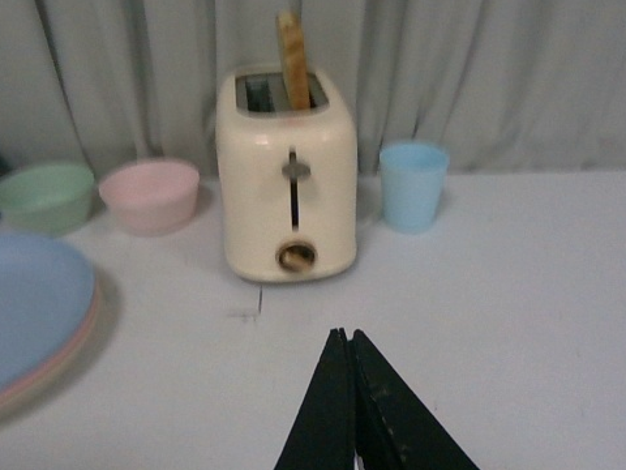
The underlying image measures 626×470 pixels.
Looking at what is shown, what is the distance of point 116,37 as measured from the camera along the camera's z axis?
1.842ft

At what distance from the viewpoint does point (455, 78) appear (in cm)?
62.1

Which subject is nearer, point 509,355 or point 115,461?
point 115,461

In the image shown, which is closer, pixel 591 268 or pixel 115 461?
pixel 115 461

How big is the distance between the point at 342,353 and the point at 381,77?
22.80 inches

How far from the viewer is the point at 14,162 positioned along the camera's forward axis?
664mm

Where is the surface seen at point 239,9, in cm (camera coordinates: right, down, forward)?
(-8.1, -24.6, 55.7)

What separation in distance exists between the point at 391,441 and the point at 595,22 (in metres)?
0.67

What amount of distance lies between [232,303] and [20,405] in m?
0.19

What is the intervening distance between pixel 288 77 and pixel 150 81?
21.2cm

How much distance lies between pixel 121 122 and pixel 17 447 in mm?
407

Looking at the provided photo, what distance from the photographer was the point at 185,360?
430 millimetres

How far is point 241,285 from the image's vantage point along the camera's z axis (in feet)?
1.69

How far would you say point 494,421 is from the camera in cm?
38.9

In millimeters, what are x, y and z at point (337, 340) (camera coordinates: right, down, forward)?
(4, 19, 95)

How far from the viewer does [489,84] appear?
637 millimetres

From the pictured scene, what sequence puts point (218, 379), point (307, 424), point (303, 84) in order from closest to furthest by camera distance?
point (307, 424) → point (218, 379) → point (303, 84)

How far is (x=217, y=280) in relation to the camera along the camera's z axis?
523 mm

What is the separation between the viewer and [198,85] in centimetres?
60.7

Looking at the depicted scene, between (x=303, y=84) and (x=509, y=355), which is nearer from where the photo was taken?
(x=509, y=355)

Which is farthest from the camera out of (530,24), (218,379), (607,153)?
(607,153)

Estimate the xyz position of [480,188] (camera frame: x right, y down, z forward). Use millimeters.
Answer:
(217, -60, 685)

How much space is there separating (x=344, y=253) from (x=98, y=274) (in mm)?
257
